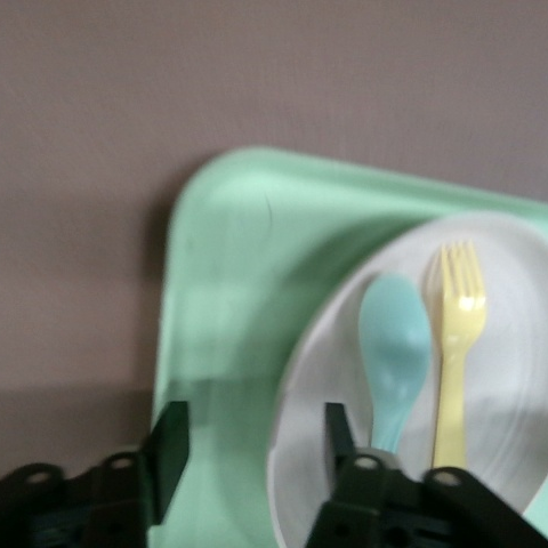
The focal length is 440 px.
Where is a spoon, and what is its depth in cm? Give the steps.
Pixel: (395, 337)
Endpoints: (389, 275), (404, 425)
Apparent span = sqrt((404 - 389)^2 + (425 - 275)^2) = 151 px
Actual span ≈ 6.0 cm
Distance = focal length * actual span / apparent span = 440 * 6.0 / 151 = 17.5 cm
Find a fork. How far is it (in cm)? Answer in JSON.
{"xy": [464, 290], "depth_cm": 19.4}
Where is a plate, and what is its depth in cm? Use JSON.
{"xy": [524, 365], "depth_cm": 23.1}
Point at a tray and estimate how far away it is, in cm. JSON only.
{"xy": [273, 225], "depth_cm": 16.3}
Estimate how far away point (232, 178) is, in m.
0.15
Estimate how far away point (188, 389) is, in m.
0.16
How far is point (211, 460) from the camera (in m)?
0.17
